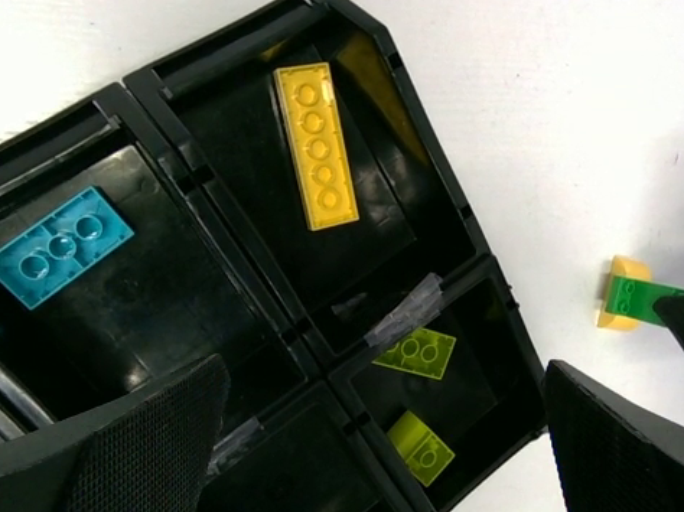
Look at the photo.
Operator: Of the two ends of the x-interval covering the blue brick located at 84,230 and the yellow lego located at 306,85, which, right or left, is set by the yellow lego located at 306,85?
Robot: Right.
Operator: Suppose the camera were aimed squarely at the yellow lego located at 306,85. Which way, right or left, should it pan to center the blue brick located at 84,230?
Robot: Left.
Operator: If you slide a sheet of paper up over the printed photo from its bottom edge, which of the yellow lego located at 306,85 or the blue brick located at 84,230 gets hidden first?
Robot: The blue brick.
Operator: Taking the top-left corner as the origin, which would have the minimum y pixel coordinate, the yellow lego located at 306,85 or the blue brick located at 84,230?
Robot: The yellow lego.
